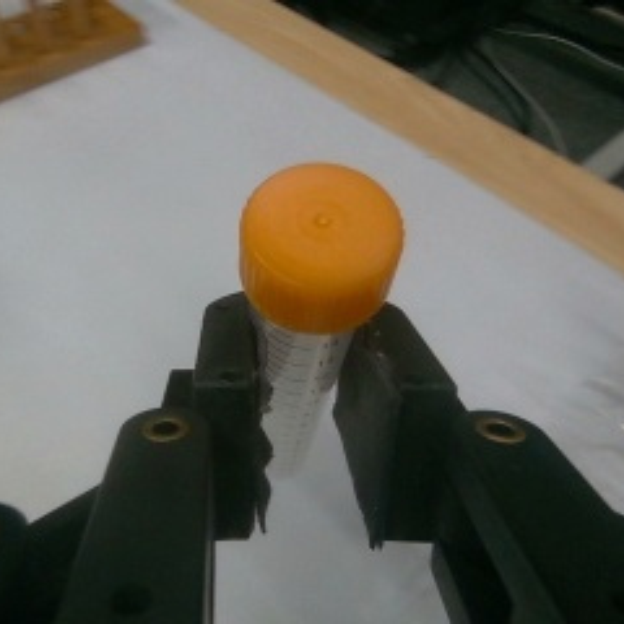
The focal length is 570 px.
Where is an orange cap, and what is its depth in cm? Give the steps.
Location: (323, 232)
Edge pixels: (321, 165), (321, 331)
Apparent size = 331 - 165 = 166 px
True size ≈ 1.8 cm
Depth = focal length * true size / apparent size = 570 * 1.8 / 166 = 6.2 cm
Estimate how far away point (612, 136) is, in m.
1.40
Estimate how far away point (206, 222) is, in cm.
31.0
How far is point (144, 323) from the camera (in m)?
0.27
